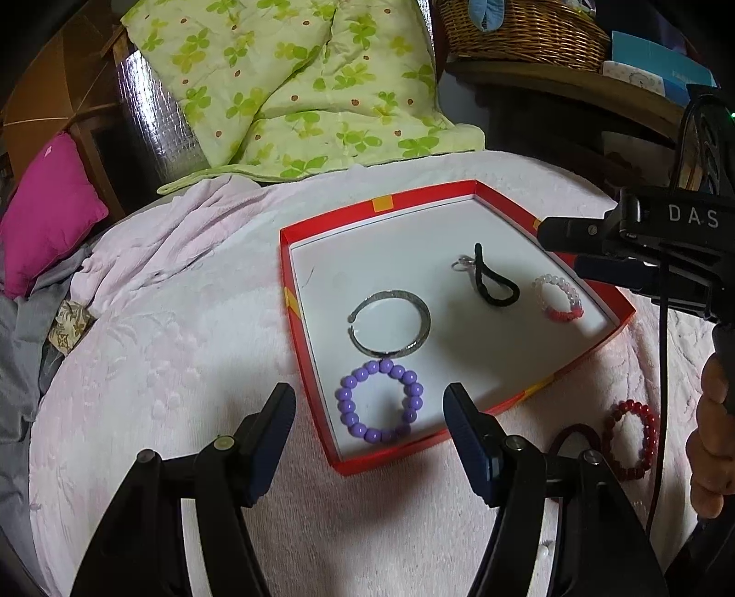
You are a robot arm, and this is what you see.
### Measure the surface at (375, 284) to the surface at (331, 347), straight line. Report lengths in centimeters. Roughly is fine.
~7 cm

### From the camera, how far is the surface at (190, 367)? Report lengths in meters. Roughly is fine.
~0.23 m

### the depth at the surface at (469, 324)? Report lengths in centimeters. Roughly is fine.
~21 cm

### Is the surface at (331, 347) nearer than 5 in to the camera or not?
no

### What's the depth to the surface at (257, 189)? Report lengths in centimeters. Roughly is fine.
~47 cm

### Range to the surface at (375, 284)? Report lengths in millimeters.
~252 mm

